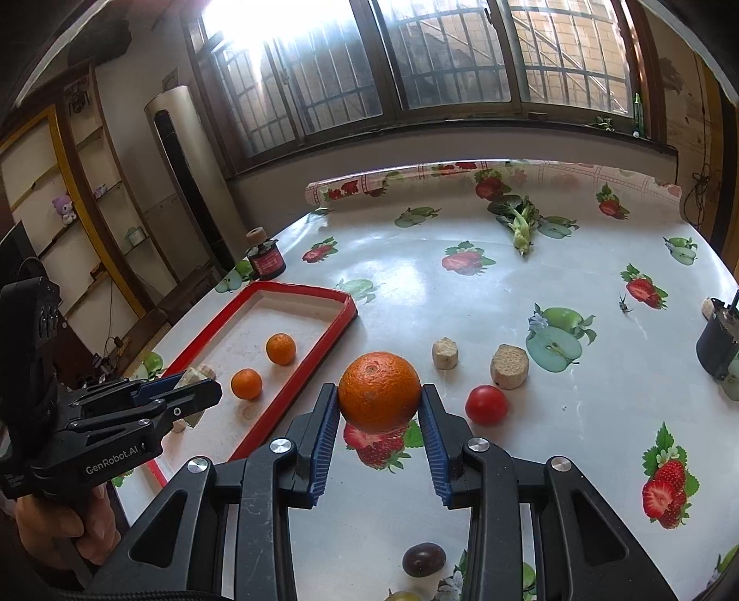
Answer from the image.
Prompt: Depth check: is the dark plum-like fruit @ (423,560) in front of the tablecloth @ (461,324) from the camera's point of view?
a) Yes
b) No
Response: a

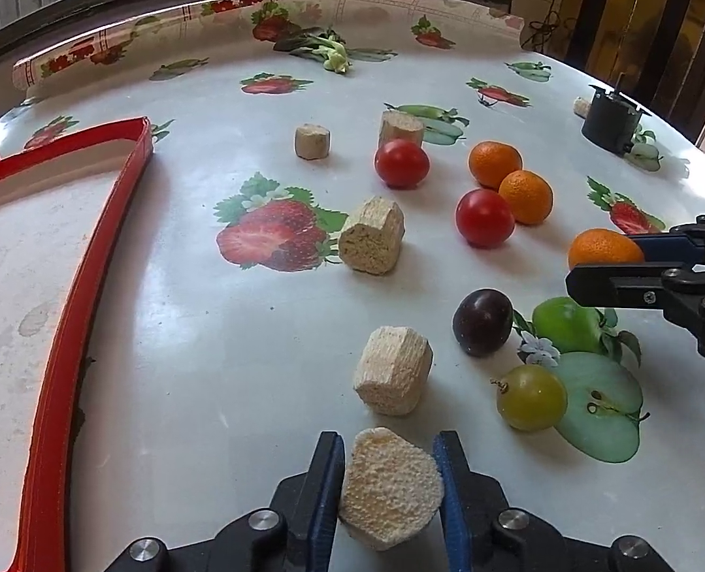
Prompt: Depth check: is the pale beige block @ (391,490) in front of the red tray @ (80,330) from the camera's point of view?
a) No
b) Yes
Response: b

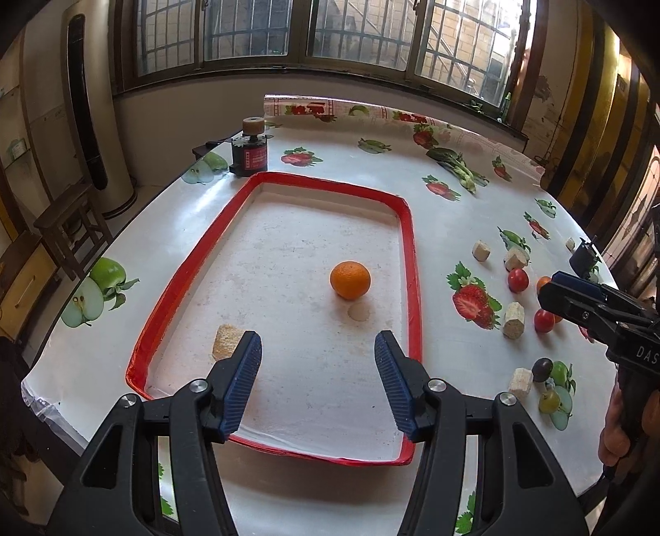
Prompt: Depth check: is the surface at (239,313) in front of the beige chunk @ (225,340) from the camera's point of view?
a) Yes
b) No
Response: b

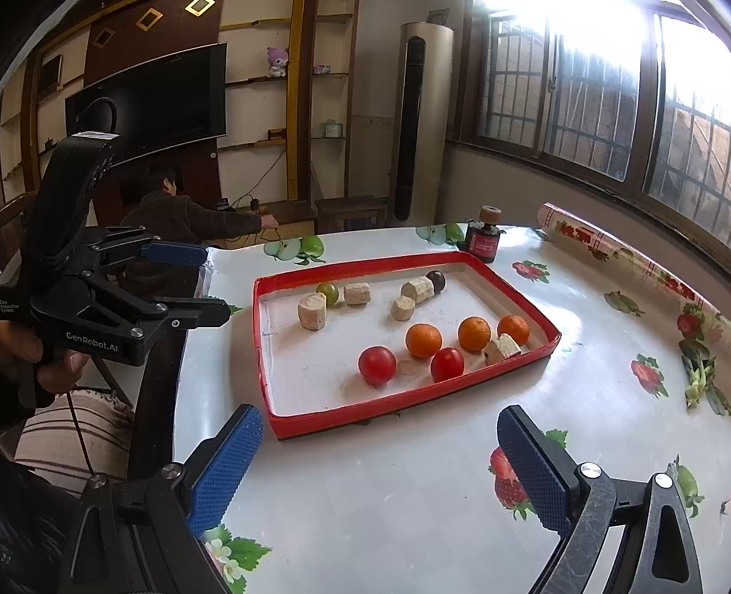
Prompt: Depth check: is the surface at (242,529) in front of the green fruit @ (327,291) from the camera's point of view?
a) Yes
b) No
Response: a

